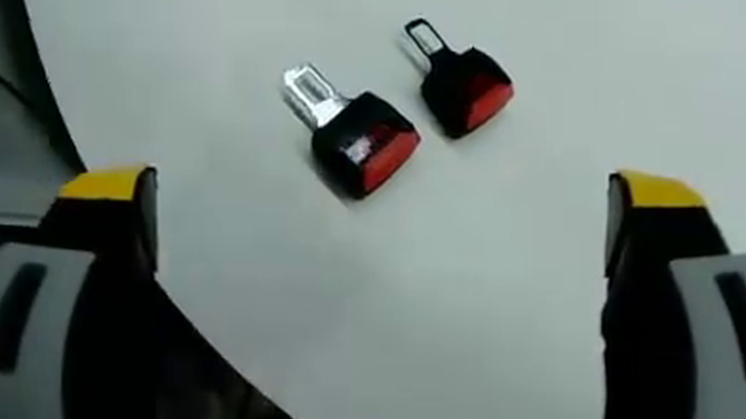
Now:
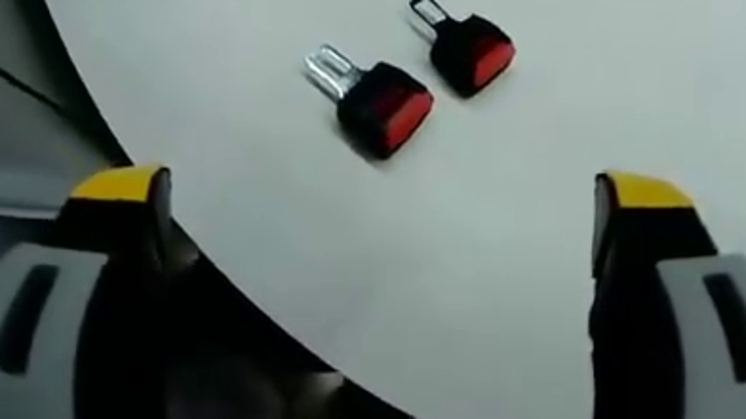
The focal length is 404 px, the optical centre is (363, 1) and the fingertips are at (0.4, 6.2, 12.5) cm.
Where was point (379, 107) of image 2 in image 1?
[360, 142]
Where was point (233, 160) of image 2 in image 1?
[196, 179]
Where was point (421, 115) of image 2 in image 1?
[405, 155]
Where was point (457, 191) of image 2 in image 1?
[435, 238]
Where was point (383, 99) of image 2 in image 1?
[365, 134]
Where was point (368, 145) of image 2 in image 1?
[343, 183]
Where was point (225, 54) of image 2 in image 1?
[199, 59]
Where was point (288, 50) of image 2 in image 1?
[267, 63]
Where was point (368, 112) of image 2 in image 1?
[347, 146]
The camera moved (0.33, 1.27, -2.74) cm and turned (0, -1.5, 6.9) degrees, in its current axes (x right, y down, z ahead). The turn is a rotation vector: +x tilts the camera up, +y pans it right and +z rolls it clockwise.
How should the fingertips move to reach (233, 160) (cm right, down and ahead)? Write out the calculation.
Match in image 1: (196, 179)
Lens distortion: too large to triangulate
Depth ≈ 22.9 cm
Right of the camera ≈ -8.1 cm
Down from the camera ≈ 10.0 cm
Offset = (right, down, depth) - fingertips = (-8.1, 10.0, 22.9) - (0.4, 6.2, 12.5) = (-8.5, 3.8, 10.4) cm
Between the fingers? no
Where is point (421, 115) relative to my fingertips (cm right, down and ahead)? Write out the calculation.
Match in image 1: (405, 155)
Lens distortion: too large to triangulate
Depth ≈ 24.4 cm
Right of the camera ≈ 3.7 cm
Down from the camera ≈ 7.1 cm
Offset = (right, down, depth) - fingertips = (3.7, 7.1, 24.4) - (0.4, 6.2, 12.5) = (3.3, 0.9, 11.9) cm
Between the fingers? no
